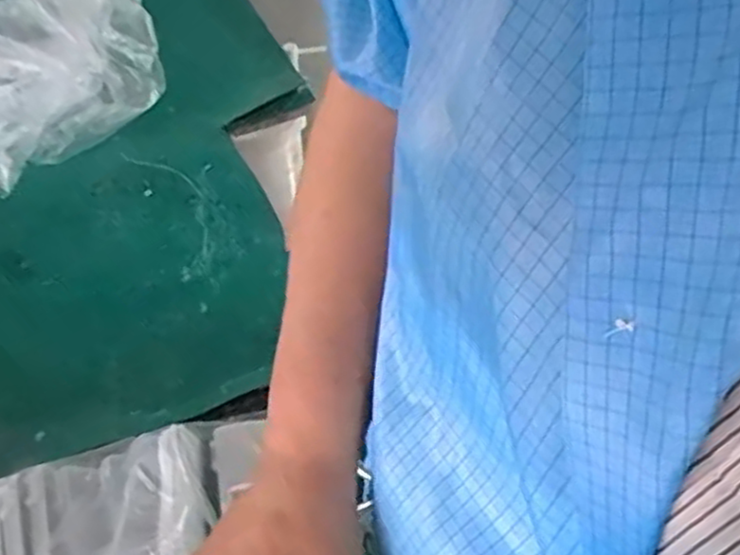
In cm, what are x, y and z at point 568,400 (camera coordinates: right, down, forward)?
(4.8, 3.0, 17.7)

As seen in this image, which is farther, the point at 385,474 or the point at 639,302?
the point at 385,474

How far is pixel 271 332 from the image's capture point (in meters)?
0.536

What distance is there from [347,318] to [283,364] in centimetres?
3.5

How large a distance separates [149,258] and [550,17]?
0.473 metres

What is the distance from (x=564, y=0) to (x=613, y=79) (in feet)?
0.081

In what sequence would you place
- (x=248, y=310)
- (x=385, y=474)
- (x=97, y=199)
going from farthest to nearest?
(x=97, y=199) > (x=248, y=310) > (x=385, y=474)

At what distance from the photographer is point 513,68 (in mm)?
180

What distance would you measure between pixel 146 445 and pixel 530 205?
0.352 m

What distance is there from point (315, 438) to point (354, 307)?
53 millimetres

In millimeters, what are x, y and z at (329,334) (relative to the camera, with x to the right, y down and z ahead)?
(-16, 23, 288)

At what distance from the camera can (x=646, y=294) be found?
0.158 m

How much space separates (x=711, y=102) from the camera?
14.5 centimetres

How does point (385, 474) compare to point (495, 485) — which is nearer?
point (495, 485)

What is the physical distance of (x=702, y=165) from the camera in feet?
0.483

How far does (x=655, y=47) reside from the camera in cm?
15.4

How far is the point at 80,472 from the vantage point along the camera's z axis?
45.2 cm

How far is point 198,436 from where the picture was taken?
1.539 feet

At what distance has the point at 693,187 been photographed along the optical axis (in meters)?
0.149

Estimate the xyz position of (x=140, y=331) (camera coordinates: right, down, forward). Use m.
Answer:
(-0.174, 0.041, 0.549)

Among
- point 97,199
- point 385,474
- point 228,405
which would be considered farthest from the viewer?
point 97,199

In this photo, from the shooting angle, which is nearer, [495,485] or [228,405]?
[495,485]

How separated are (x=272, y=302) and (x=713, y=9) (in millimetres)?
441
